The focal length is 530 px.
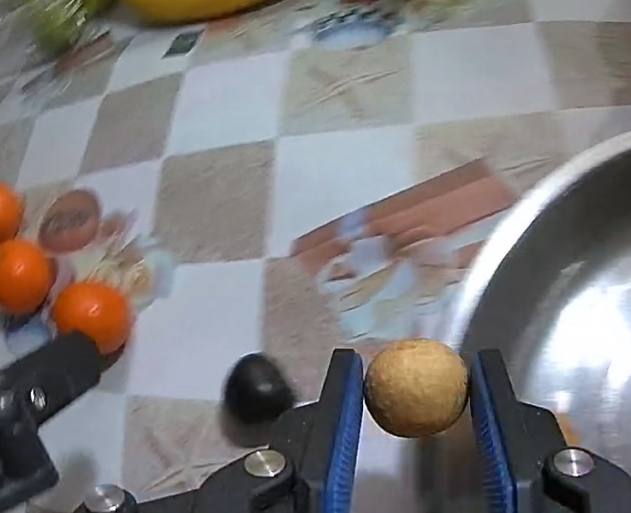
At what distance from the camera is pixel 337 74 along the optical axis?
0.257 meters

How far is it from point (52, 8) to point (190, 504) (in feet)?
1.246

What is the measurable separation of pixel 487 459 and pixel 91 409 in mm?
199

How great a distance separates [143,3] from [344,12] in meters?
0.143

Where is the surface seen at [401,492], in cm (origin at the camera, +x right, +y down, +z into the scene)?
(2.8, 8.4, 17.2)

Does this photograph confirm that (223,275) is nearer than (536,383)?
No

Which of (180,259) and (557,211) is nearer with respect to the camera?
(557,211)

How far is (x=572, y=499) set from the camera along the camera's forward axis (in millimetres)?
68

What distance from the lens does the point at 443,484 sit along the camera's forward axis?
0.142 metres

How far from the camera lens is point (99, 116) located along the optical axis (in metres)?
0.307

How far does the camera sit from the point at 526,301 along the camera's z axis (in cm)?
17.0

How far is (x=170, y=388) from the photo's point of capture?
21.8cm

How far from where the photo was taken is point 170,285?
238 mm

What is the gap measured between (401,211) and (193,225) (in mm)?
99

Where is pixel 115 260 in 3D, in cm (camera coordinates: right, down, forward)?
(-10.3, 0.3, 25.6)

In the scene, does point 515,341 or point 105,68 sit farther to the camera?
point 105,68

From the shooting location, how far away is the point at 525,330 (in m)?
0.172
